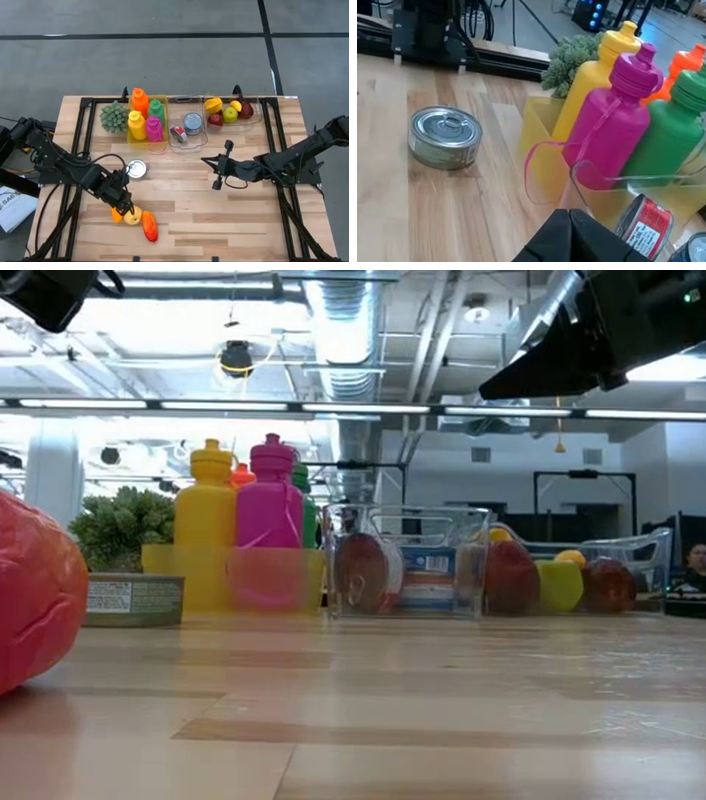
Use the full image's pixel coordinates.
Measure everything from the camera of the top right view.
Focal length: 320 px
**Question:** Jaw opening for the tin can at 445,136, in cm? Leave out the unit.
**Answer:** 7.9

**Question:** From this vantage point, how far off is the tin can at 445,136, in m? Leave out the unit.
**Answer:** 0.370

